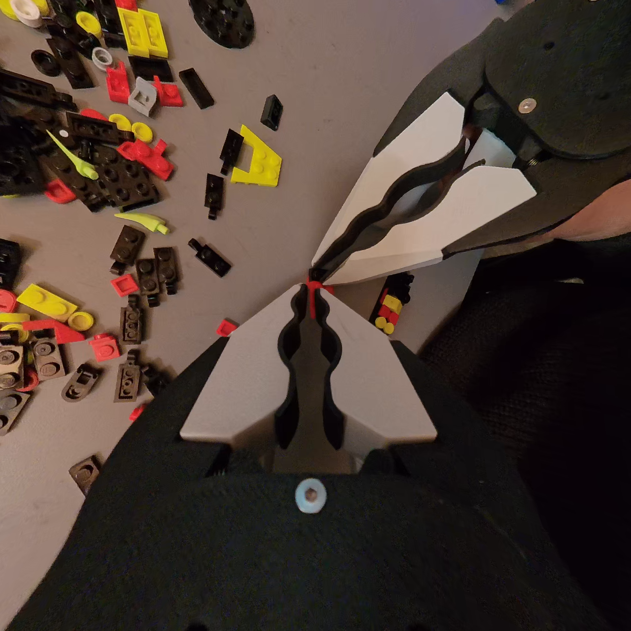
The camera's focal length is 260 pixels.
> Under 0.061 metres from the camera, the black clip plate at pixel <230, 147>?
no
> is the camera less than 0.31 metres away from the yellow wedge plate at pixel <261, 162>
yes
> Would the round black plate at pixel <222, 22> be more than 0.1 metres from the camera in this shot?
yes
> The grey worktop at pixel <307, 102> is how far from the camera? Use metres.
0.163 metres
